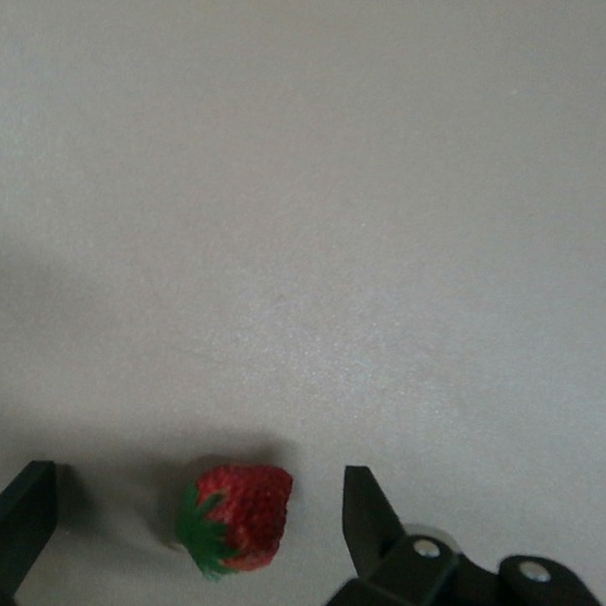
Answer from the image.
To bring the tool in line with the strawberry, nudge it right.
